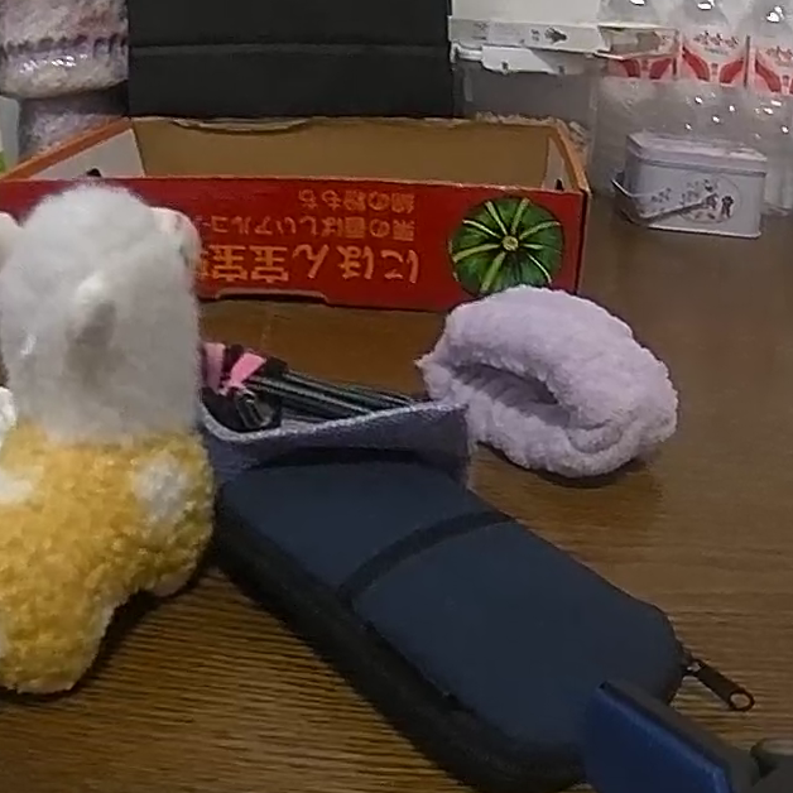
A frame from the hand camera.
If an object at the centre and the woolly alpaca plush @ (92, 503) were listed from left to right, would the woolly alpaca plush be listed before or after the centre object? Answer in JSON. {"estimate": "before"}
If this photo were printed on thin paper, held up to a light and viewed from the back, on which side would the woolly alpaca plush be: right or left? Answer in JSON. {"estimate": "right"}
